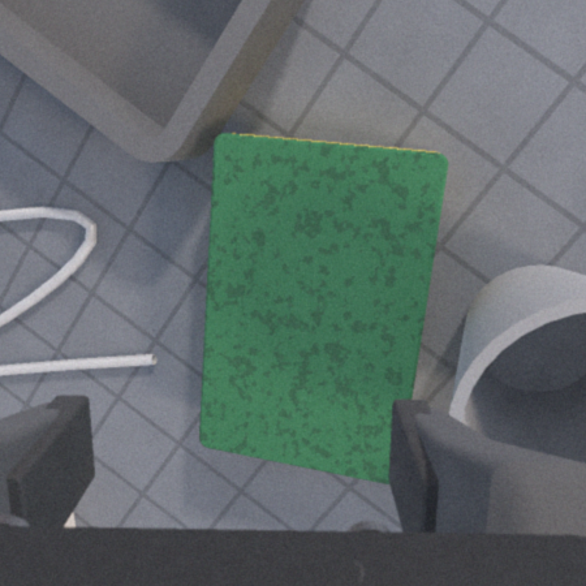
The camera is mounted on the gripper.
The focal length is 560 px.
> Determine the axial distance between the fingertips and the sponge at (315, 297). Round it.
Approx. 8 centimeters.
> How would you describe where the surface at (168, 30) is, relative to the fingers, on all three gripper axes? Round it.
3 centimeters left, then 9 centimeters up, then 11 centimeters forward.
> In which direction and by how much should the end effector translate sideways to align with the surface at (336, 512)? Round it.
3 centimeters right.
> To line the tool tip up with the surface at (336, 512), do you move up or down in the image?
Down.
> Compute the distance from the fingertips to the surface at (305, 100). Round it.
Approx. 13 centimeters.
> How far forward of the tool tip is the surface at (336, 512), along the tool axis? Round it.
Approx. 10 centimeters.
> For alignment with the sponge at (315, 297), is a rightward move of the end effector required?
Yes.
